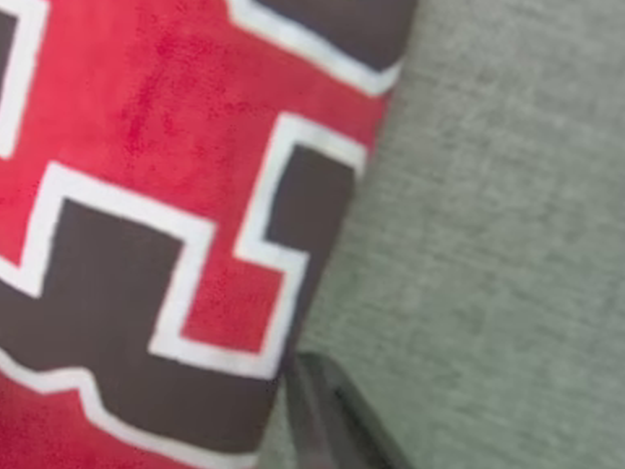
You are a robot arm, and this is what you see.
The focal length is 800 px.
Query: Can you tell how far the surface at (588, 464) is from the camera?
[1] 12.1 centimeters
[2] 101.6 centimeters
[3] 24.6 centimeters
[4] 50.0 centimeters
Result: 1
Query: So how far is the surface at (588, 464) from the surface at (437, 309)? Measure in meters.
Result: 0.031 meters.
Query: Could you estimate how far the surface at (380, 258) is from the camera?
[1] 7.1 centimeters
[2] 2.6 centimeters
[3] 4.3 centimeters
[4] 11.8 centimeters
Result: 4
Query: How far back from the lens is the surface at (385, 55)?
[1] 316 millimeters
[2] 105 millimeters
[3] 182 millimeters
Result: 2
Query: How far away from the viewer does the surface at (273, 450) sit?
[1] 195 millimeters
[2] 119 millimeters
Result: 2
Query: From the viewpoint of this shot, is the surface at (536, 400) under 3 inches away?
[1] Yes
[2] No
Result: 2
